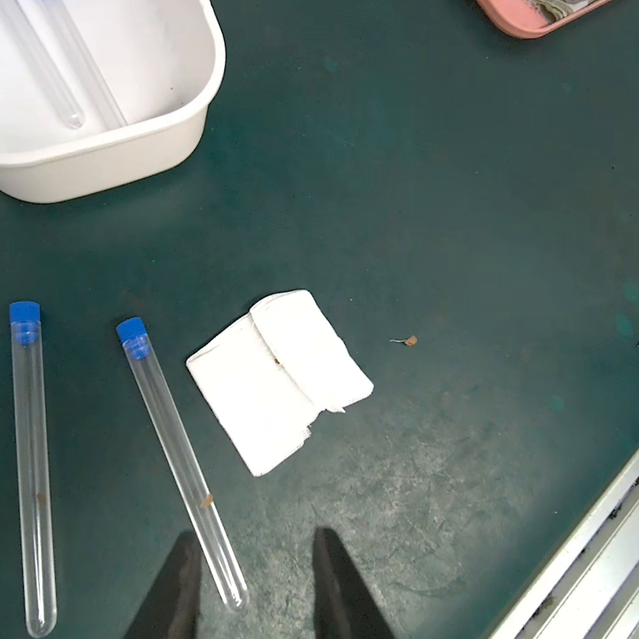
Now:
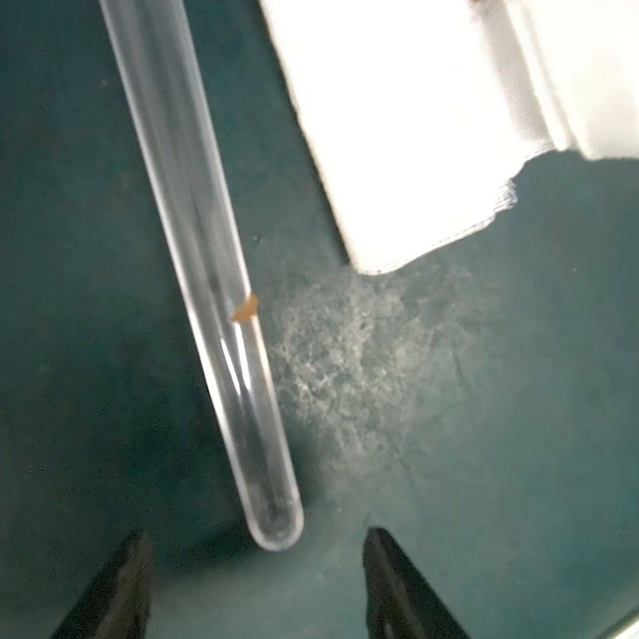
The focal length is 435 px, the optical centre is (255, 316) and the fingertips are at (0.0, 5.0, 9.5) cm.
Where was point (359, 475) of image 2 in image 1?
[277, 574]
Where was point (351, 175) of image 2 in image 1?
[243, 436]
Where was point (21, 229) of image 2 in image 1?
[122, 486]
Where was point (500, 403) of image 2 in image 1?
[343, 524]
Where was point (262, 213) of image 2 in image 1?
[211, 459]
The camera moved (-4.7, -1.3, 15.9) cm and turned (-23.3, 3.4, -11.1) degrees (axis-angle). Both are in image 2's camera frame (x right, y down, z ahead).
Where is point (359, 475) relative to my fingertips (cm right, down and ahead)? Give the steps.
Match in image 1: (277, 574)
Lens distortion: small
Without the rotation = (277, 574) rotated by (23.3, -3.4, 11.1) degrees = (222, 371)
Shift in x = 222 - 359 = -137 px
Pixels from centre = 222 - 255 = -33 px
Depth = (focal length * move right - pixels from centre * move ahead) / shift = (435 * (-4.7) - (-33) * 15.9) / (-137) = (-2044.5 - (-524.7)) / (-137) = -1519.8 / (-137) = 11.1 cm
Right of the camera ~ 2.6 cm
Down from the camera ~ 3.8 cm
Offset = (right, down, depth) - fingertips = (2.6, 3.8, 11.1) - (0.0, 5.0, 9.5) = (2.6, -1.2, 1.6) cm
Between the fingers? no
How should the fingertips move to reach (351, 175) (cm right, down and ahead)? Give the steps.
Match in image 1: (243, 436)
Lens distortion: small
Without the rotation = (243, 436) rotated by (23.3, -3.4, 11.1) degrees = (212, 250)
Shift in x = 212 - 351 = -139 px
Pixels from centre = 212 - 255 = -43 px
Depth = (focal length * move right - pixels from centre * move ahead) / shift = (435 * (-4.7) - (-43) * 15.9) / (-139) = (-2044.5 - (-683.7)) / (-139) = -1360.8 / (-139) = 9.8 cm
Right of the camera ~ 2.1 cm
Down from the camera ~ -3.0 cm
Offset = (right, down, depth) - fingertips = (2.1, -3.0, 9.8) - (0.0, 5.0, 9.5) = (2.1, -8.0, 0.3) cm
Between the fingers? no
